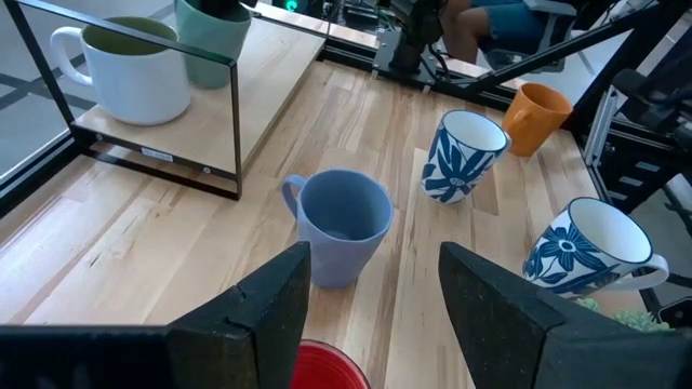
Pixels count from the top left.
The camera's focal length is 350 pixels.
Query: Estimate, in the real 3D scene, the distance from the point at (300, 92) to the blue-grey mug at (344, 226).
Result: Approx. 0.315 meters.
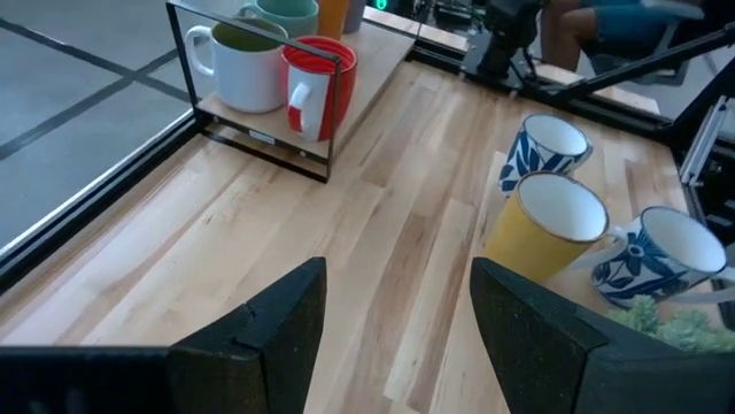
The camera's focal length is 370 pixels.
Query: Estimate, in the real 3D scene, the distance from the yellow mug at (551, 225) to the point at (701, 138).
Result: Approx. 0.479 meters.
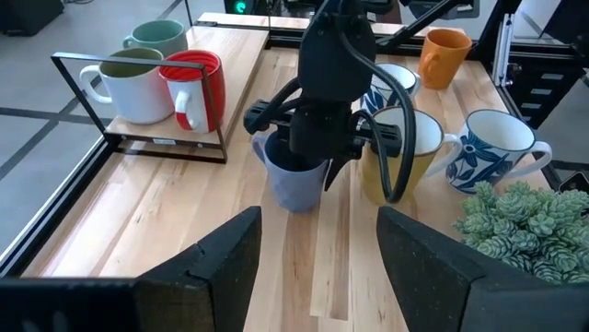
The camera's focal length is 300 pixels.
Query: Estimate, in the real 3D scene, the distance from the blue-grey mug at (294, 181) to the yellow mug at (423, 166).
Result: Approx. 0.162 meters.
